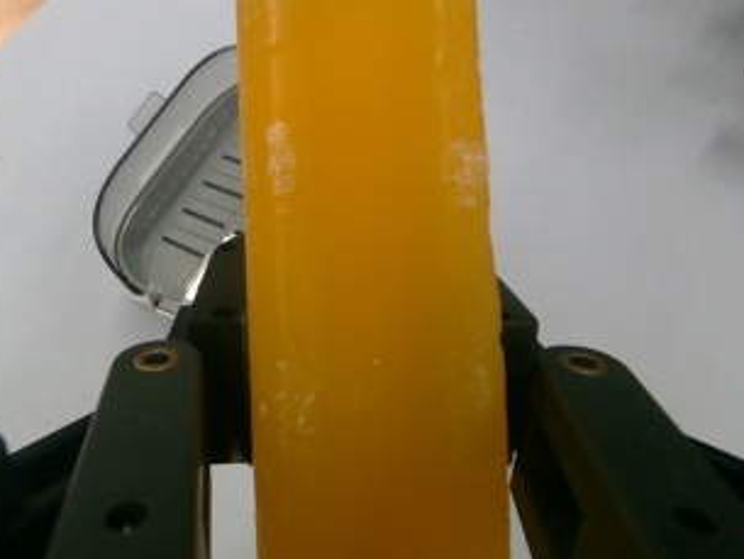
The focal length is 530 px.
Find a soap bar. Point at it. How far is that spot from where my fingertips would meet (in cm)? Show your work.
Where the fingertips would meet: pixel (328, 270), depth: about 10.8 cm
Soap bar: pixel (374, 323), depth: about 7.3 cm
Ahead = object depth - fingertip depth = 7.3 - 10.8 = -3.5 cm
Right of the fingertips: about 0.5 cm
Down from the fingertips: about 0.9 cm
Straight-line distance = sqrt(ahead^2 + right^2 + down^2) = sqrt((-3.5)^2 + 0.5^2 + 0.9^2) = 3.6 cm
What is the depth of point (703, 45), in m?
0.296
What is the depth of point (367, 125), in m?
0.075
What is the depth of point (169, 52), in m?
0.311
